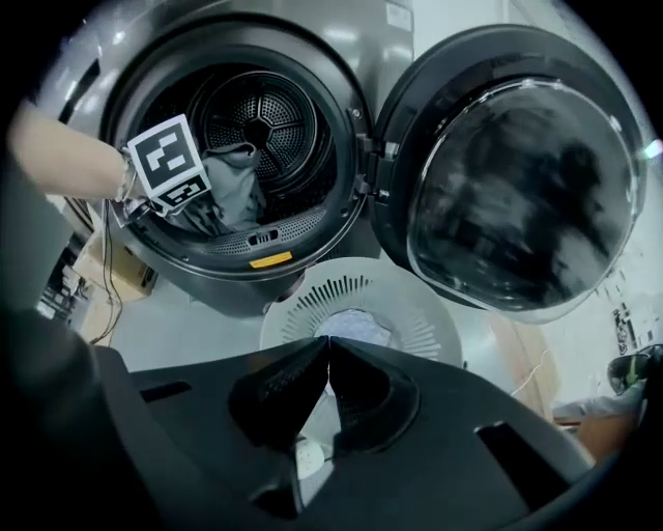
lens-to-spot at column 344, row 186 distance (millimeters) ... 259
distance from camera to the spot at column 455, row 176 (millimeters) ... 124
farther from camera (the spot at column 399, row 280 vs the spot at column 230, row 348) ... spot at column 230, row 348
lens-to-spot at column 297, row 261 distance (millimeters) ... 387
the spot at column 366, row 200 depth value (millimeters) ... 279
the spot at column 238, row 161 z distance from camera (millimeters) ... 206
